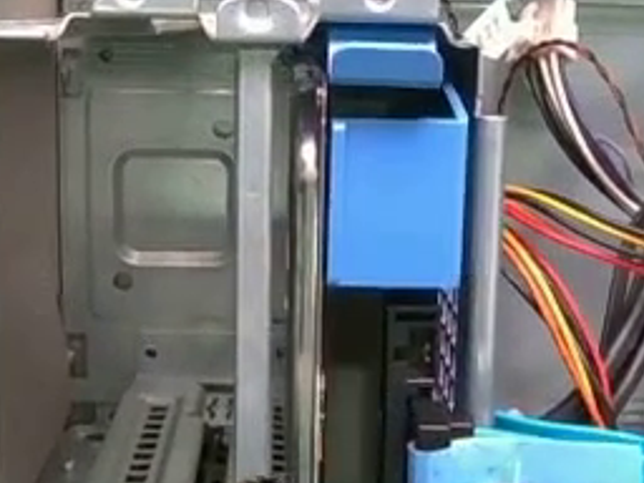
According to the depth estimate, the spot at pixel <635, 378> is 10.1 inches from the camera.
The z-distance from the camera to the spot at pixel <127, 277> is 12.4 inches.
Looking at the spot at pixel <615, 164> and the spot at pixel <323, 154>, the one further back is the spot at pixel <615, 164>.
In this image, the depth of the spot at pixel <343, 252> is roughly 6.1 inches.
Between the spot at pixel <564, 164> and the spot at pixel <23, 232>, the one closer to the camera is the spot at pixel <23, 232>.
